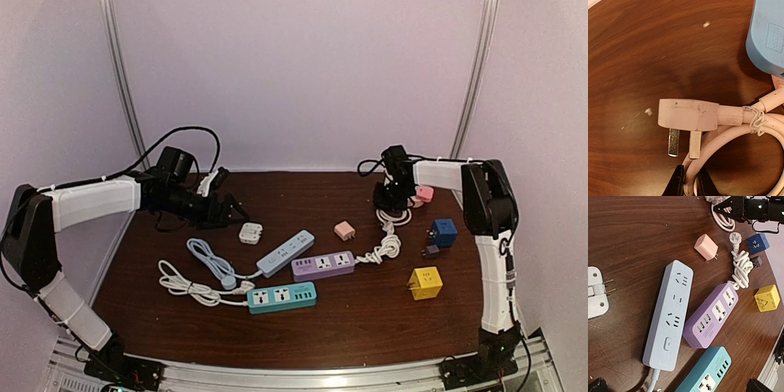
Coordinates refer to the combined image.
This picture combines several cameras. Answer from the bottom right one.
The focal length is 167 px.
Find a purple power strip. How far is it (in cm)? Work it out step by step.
Location: (710, 316)
Edge pixels: (699, 306), (723, 324)
Span in pixels = sqrt((723 - 699)**2 + (324 - 306)**2) = 30 px
Actual span ~ 5.7 cm
Depth = focal length * actual span / span in pixels = 167 * 5.7 / 30 = 31.7 cm
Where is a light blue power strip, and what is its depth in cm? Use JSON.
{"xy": [668, 316], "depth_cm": 24.2}
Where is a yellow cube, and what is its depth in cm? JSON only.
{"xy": [767, 297], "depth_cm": 44.1}
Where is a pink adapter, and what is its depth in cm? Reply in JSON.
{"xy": [706, 246], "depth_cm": 33.0}
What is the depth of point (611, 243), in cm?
23.6
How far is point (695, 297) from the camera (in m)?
0.320
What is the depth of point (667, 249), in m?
0.300
